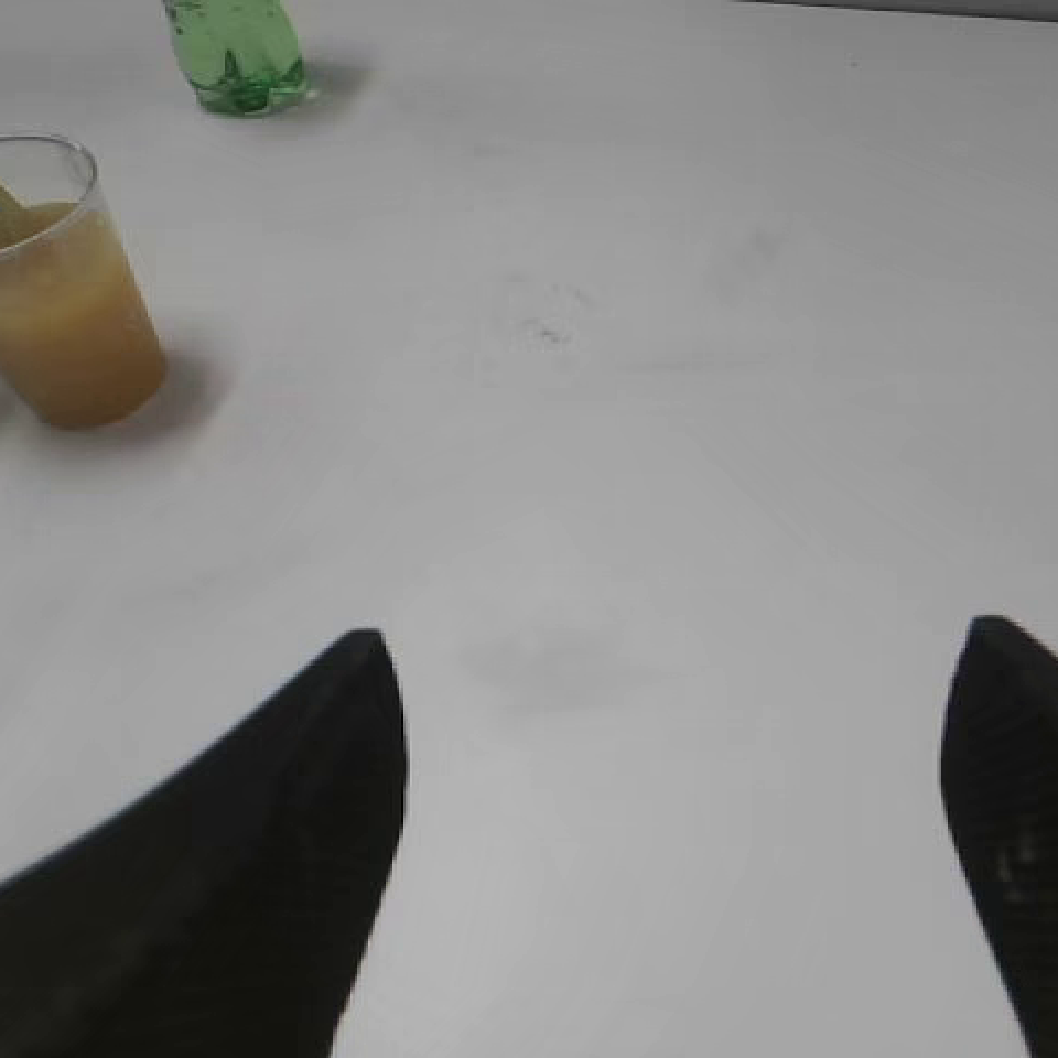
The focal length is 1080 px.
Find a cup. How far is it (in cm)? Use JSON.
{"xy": [67, 285], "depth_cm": 38.4}
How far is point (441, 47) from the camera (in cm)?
61.1
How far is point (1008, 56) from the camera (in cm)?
59.5
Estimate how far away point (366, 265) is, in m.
0.493
